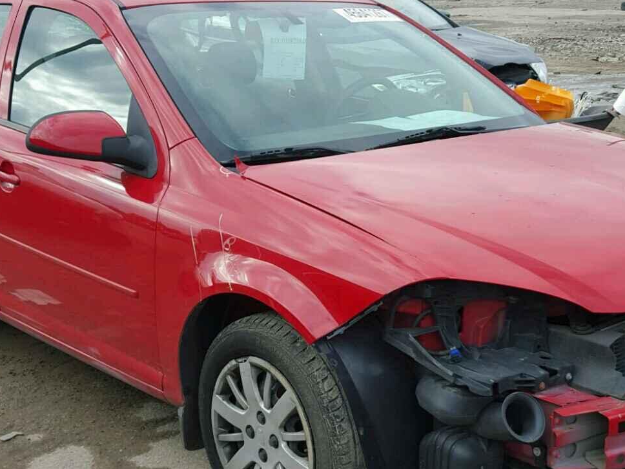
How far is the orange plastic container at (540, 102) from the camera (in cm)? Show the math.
Endpoints: (513, 89), (574, 108)
Real size ≈ 35.0 cm
Size in pixels = √((574 - 513)² + (108 - 89)²) = 64 px
Focal length ≈ 1100 px
Distance = focal length × real size / size in pixels = 1100 × 35.0 / 64 = 601.6 cm
